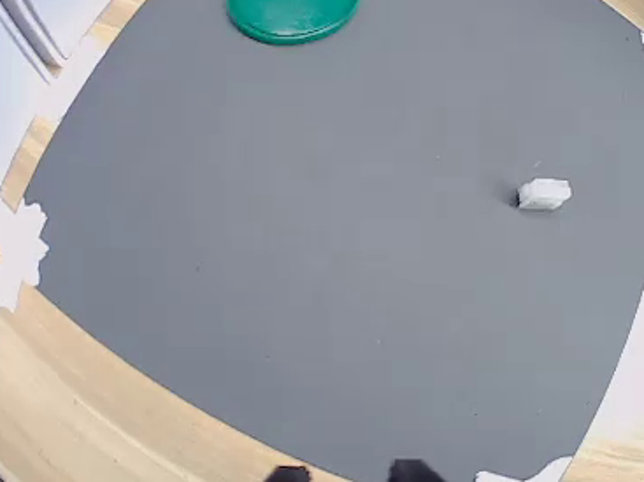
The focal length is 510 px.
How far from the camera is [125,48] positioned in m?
0.281

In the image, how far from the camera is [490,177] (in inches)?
10.58

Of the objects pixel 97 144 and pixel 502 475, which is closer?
pixel 502 475

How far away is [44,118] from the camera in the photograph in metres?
0.273

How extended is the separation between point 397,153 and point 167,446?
0.701 feet

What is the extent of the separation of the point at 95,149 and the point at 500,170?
242 millimetres

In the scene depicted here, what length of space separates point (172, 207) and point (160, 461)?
0.496 feet

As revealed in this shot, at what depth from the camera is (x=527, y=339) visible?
0.253m

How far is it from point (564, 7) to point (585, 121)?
0.330 ft

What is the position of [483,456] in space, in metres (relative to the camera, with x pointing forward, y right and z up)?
(0.241, 0.090, -0.127)

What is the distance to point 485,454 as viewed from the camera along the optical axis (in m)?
0.241

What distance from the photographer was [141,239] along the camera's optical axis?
10.25 inches

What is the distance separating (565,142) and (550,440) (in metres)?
0.189

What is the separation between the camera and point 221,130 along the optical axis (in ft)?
0.890

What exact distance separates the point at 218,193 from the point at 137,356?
0.104 meters

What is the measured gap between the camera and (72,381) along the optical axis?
0.804ft

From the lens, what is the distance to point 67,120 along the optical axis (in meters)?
0.272

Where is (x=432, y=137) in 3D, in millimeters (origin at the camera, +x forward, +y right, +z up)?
(272, 62, 58)

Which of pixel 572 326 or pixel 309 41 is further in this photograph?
pixel 309 41

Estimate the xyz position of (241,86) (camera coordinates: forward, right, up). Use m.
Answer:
(0.276, -0.047, 0.089)
